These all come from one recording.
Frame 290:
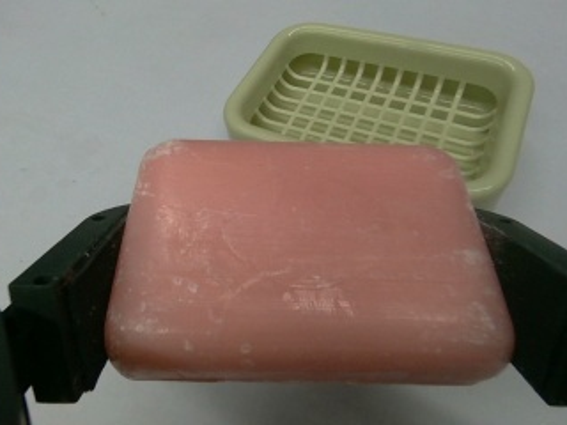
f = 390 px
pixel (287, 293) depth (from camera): 7cm
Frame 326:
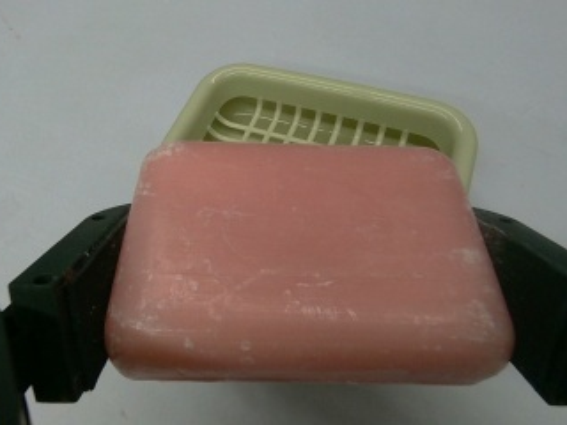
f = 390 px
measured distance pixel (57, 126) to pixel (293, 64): 14cm
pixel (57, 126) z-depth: 21cm
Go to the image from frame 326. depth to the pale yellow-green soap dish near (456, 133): 15cm
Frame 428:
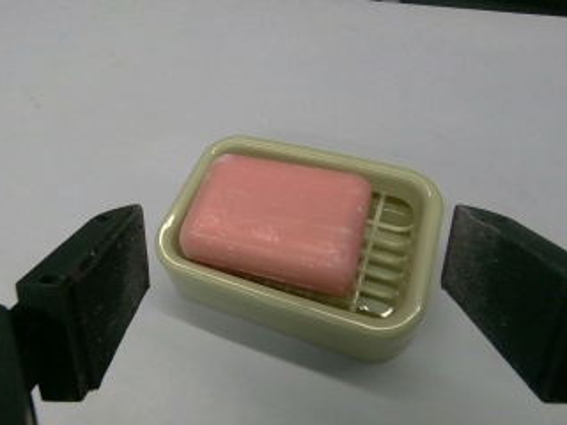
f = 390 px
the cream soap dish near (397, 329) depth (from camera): 15cm
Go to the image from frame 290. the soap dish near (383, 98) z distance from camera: 19cm
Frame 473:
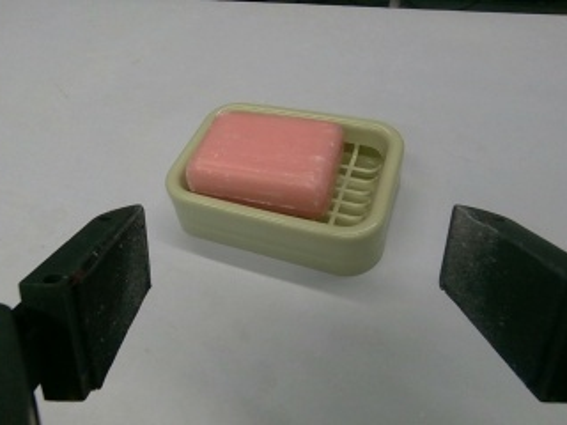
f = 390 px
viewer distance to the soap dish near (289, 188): 19cm
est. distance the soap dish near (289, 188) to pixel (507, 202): 13cm
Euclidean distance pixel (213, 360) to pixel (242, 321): 2cm
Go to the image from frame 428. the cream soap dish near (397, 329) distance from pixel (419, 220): 5cm
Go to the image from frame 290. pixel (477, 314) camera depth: 7cm
